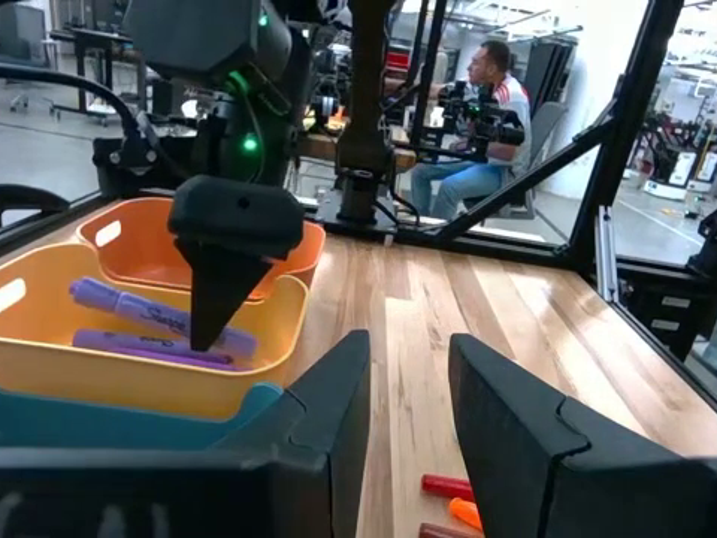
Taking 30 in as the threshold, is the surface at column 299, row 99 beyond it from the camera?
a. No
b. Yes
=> a.
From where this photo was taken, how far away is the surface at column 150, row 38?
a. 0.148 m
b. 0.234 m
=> b.
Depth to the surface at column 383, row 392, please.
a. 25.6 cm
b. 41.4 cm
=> b.
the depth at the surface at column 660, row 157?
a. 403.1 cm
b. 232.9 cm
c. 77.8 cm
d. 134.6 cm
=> a.
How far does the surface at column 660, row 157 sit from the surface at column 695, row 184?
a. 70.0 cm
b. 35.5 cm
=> b.
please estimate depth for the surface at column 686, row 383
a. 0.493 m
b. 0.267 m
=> a.
